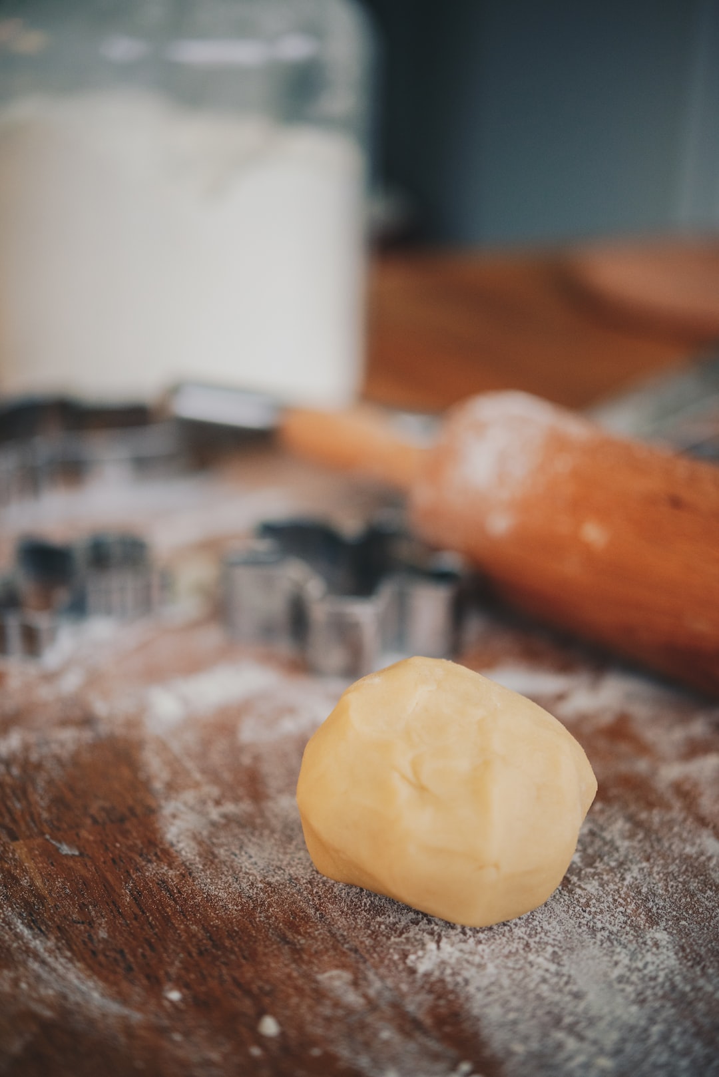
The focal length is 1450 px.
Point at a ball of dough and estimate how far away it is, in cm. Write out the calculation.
Location: (444, 794)
Edges: (306, 751), (578, 833)
Size in pixels = √((578 - 306)² + (833 - 751)²) = 284 px
Physical size ≈ 6.0 cm
Depth = focal length × physical size / size in pixels = 1450 × 6.0 / 284 = 30.6 cm
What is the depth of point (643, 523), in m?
0.381
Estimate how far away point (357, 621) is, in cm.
38.4
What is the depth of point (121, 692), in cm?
38.6
